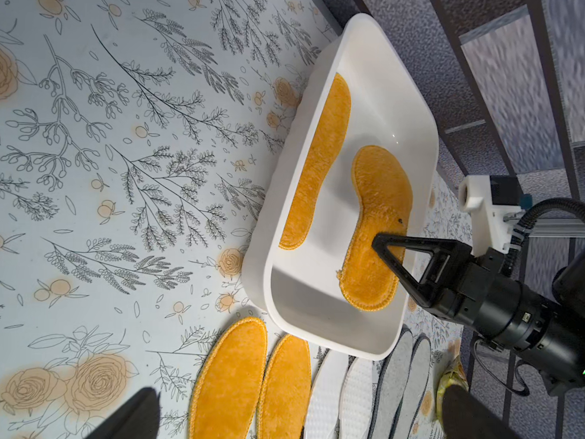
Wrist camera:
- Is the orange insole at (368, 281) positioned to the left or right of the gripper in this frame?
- The answer is right.
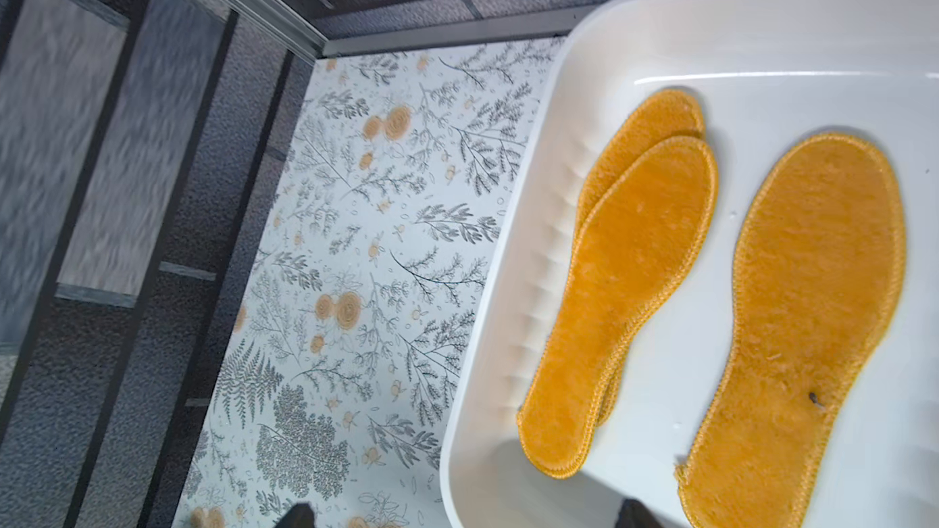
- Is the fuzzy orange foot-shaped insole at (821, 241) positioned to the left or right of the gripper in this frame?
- The answer is right.
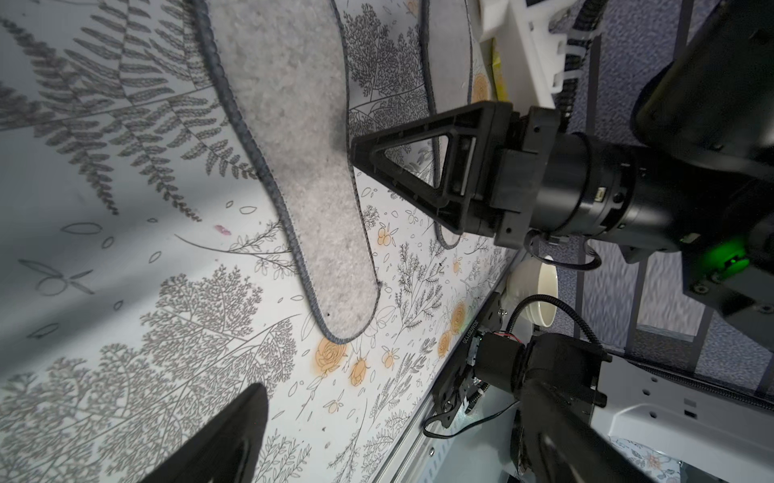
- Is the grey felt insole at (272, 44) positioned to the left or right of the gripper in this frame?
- The answer is left.
